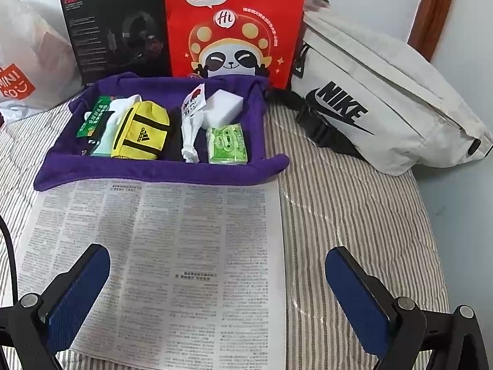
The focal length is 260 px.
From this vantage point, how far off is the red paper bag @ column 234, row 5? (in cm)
It's roughly 35.3 centimetres from the lens.
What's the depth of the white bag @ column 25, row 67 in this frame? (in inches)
Its depth is about 13.9 inches.
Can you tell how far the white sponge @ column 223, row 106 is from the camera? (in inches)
The white sponge @ column 223, row 106 sits about 16.2 inches away.
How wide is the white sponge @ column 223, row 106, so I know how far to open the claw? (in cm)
I'd estimate 5.5 centimetres.
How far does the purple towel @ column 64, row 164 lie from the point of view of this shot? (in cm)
About 34.2 centimetres.
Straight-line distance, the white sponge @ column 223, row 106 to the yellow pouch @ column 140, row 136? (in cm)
Roughly 14.3 centimetres.
